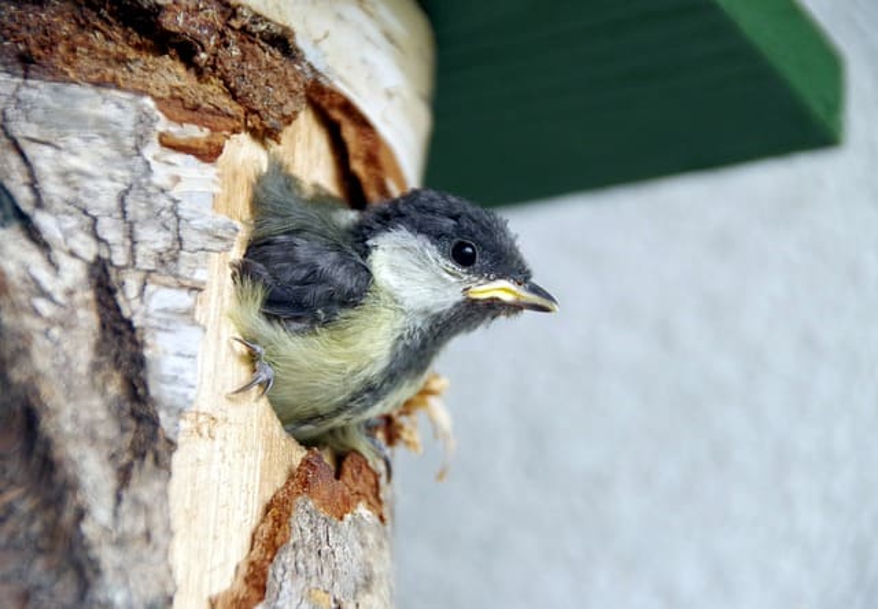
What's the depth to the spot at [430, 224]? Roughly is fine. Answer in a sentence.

The estimated depth of the spot at [430, 224] from the camera is 0.28 m.

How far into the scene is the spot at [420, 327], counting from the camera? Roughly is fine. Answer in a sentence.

The camera sees the spot at [420, 327] at a depth of 0.28 m.

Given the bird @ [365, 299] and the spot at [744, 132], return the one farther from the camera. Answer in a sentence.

Of the two, the bird @ [365, 299] and the spot at [744, 132], the farther is the spot at [744, 132].

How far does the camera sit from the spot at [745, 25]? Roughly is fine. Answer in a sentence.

Looking through the camera, the spot at [745, 25] is about 0.30 m away.

